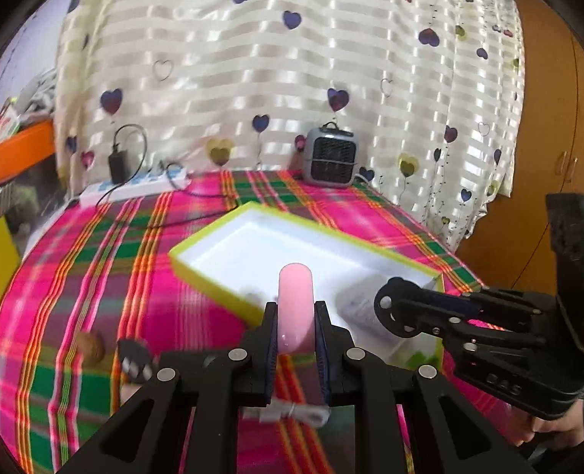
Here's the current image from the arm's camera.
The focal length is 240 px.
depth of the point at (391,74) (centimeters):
45
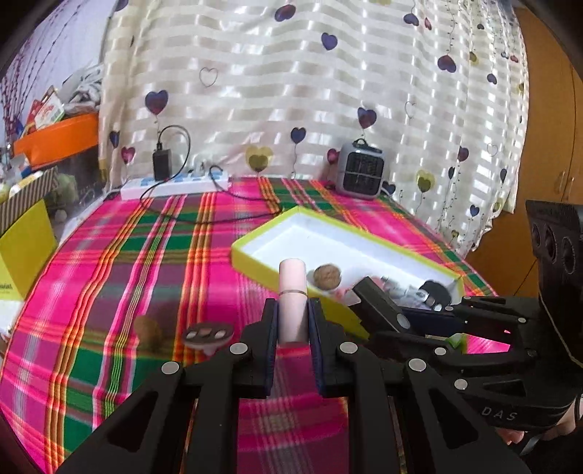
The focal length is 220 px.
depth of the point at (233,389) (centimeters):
6
